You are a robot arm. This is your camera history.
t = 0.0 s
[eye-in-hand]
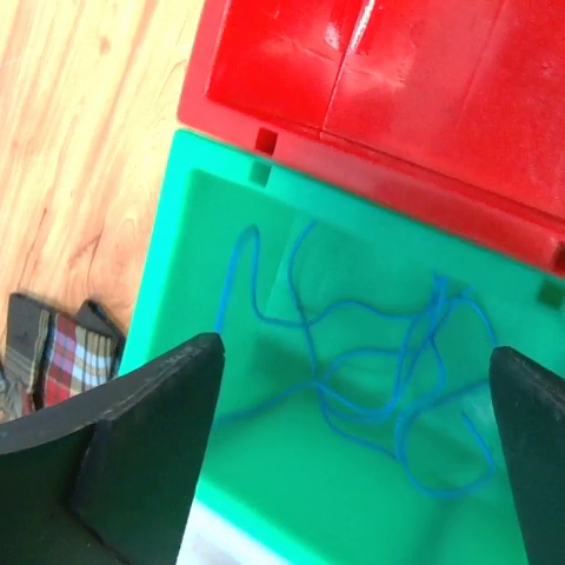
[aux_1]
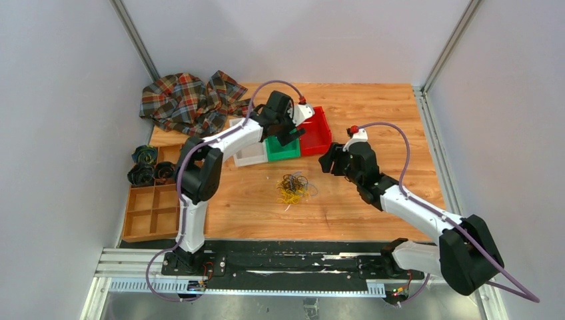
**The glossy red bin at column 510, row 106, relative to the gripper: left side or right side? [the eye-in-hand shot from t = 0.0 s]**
For the glossy red bin at column 510, row 106, it's right.

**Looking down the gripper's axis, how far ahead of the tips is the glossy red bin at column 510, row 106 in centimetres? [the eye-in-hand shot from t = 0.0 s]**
Estimated 9.5 cm.

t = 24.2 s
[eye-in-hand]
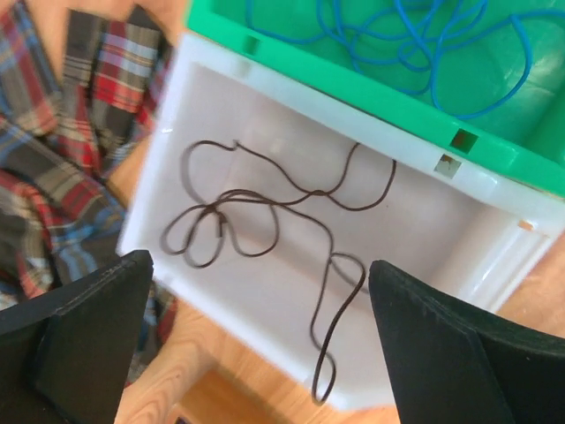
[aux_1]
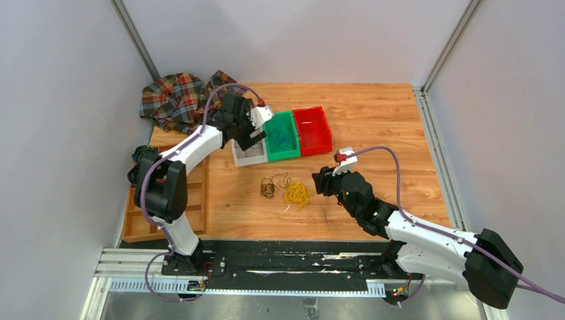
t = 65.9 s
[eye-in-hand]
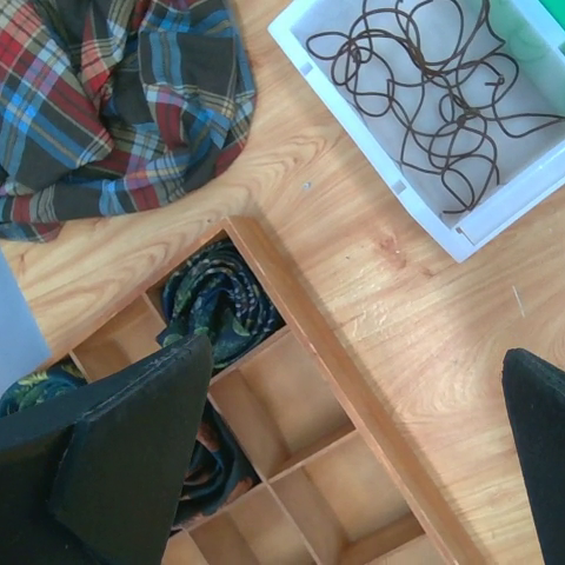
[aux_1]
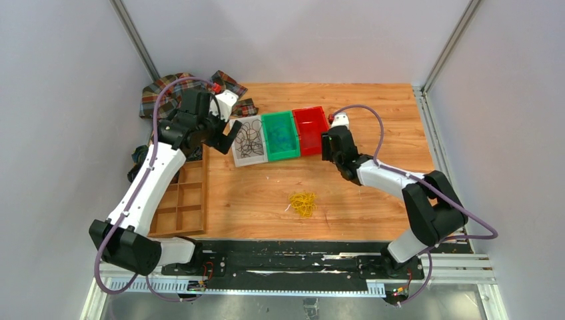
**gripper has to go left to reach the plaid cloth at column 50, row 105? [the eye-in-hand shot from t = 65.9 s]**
Yep

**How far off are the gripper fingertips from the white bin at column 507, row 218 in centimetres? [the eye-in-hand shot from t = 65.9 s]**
About 20.3 cm straight-line.

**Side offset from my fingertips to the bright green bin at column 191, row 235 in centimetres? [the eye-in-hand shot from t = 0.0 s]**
Best guess: 5.6 cm left.

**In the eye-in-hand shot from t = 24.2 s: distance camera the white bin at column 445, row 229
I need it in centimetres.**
Close to 20.9 cm.

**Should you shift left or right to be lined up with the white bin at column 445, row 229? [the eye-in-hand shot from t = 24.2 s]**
right

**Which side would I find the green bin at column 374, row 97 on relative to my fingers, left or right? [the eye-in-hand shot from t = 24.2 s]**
Right, no doubt.

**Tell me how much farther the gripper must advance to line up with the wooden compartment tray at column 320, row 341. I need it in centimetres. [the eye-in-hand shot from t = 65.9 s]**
Around 12.0 cm to go.

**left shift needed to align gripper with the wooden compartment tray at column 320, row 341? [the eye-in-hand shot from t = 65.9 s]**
Yep

